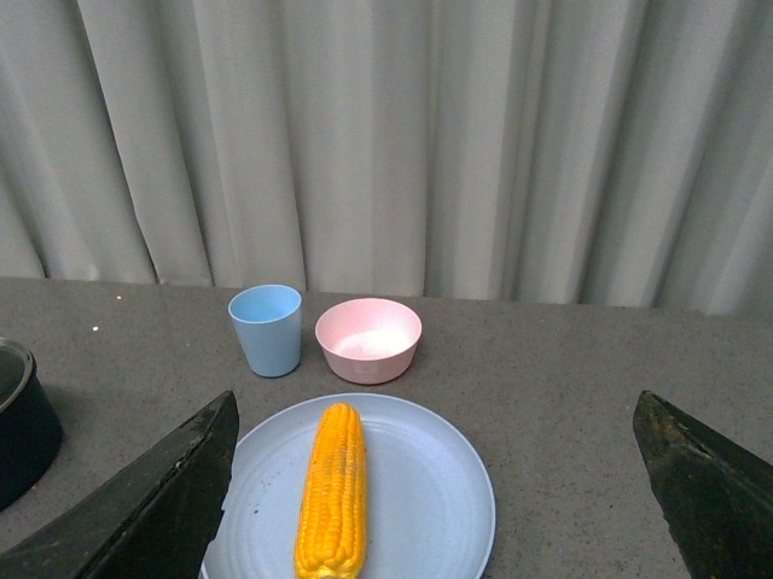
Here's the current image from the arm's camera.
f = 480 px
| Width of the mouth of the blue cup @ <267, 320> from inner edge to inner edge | 7 cm |
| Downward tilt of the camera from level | 30° |
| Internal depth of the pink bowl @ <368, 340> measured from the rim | 4 cm |
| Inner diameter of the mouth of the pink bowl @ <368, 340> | 11 cm |
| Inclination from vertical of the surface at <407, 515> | 88° |
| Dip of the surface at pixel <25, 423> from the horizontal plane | 86° |
